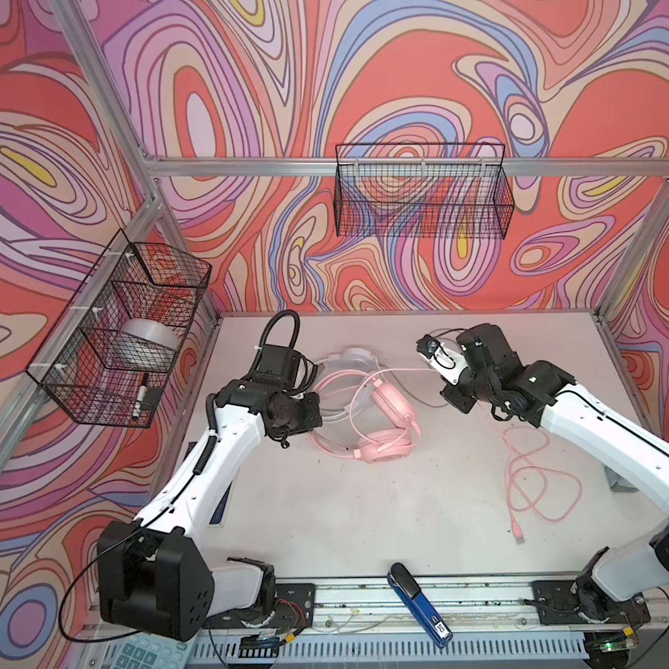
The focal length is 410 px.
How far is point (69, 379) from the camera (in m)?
0.673
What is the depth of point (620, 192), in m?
1.016
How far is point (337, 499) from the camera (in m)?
0.882
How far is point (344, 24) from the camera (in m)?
0.762
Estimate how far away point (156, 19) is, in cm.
73.7
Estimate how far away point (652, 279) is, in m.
1.068
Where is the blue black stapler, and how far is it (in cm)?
(432, 621), 69.3 cm
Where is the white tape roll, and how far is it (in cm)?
(138, 342), 71.1 cm
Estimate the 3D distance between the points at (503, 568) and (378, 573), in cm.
24.6
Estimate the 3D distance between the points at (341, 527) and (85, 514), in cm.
46.8
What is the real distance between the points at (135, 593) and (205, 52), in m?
0.901
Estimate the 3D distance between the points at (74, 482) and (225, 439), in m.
0.432
